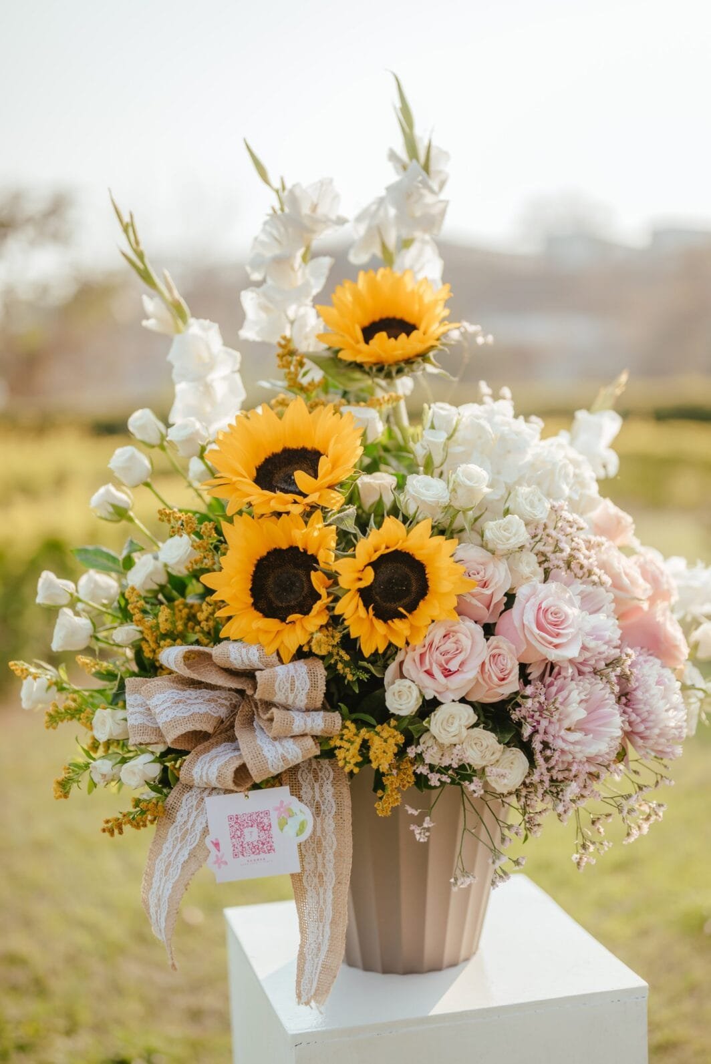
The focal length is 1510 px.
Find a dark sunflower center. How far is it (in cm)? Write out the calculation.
Location: (395, 585)
Opposite edges: (377, 616), (413, 555)
Size in pixels = √((413 - 377)² + (616 - 555)²) = 71 px
True size ≈ 5.3 cm
Distance from the camera = focal length · true size / size in pixels = 1510 · 5.3 / 71 = 112.7 cm
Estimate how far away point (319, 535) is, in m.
1.139
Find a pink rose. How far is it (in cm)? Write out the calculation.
Location: (543, 623)
Opposite edges: (502, 613), (581, 634)
Size in pixels = √((581 - 502)² + (634 - 613)²) = 82 px
True size ≈ 6.2 cm
Distance from the camera = focal length · true size / size in pixels = 1510 · 6.2 / 82 = 114.2 cm
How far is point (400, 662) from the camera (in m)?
1.169
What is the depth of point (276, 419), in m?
1.193
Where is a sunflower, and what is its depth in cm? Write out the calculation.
Location: (285, 458)
Opposite edges: (208, 481), (360, 442)
Size in pixels = √((360 - 208)² + (481 - 442)²) = 157 px
True size ≈ 12.3 cm
Distance from the camera = focal length · true size / size in pixels = 1510 · 12.3 / 157 = 118.3 cm
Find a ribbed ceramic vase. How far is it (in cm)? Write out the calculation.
Location: (414, 884)
Opposite edges: (410, 972), (418, 791)
Size in pixels = √((418 - 410)² + (972 - 791)²) = 181 px
True size ≈ 15.2 cm
Distance from the camera = focal length · true size / size in pixels = 1510 · 15.2 / 181 = 126.8 cm
